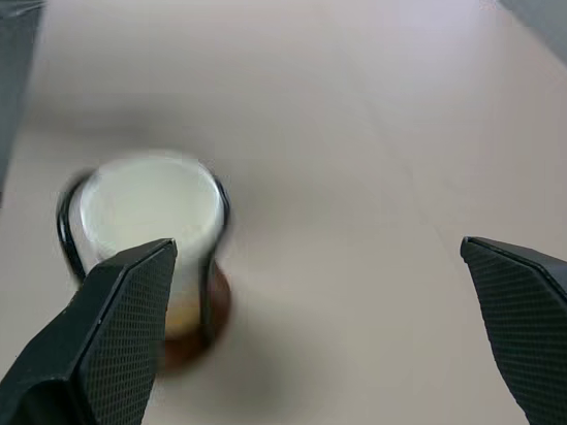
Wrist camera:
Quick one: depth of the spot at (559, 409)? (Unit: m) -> 0.070 metres
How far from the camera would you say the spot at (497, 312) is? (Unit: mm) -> 89 millimetres
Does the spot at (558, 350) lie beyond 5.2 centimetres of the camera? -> yes
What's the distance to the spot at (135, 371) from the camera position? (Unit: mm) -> 74 millimetres
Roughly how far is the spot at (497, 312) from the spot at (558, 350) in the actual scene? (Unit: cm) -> 2.0 centimetres
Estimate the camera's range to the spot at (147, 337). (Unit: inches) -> 3.2 inches
